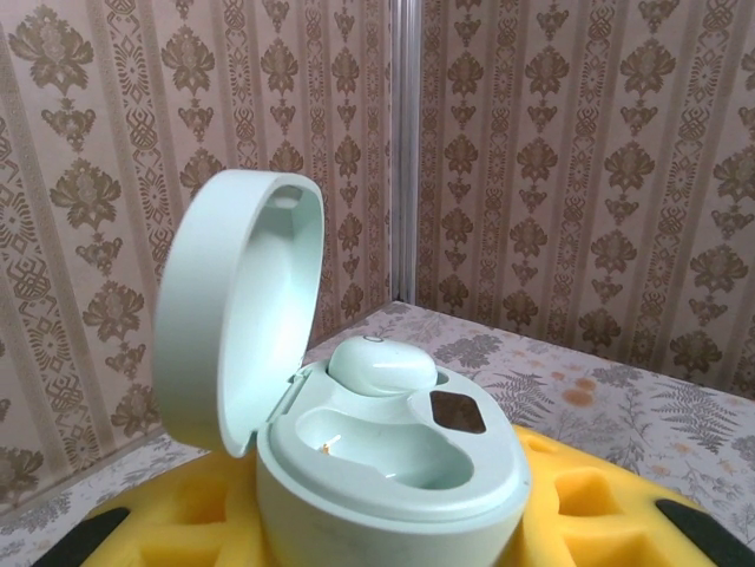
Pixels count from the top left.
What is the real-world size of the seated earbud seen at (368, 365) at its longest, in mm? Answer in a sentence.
Taking its longest dimension, the seated earbud seen at (368, 365) measures about 20 millimeters.
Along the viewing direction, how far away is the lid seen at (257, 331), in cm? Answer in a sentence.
The depth of the lid seen at (257, 331) is 8.6 centimeters.
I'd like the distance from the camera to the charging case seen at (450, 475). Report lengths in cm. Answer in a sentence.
The charging case seen at (450, 475) sits 6.3 centimeters from the camera.
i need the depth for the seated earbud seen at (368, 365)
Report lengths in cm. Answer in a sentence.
Looking through the camera, the seated earbud seen at (368, 365) is about 8.2 centimeters away.
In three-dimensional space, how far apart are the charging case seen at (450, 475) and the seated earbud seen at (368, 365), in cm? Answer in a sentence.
A straight line from the charging case seen at (450, 475) to the seated earbud seen at (368, 365) would be 2.5 centimeters long.
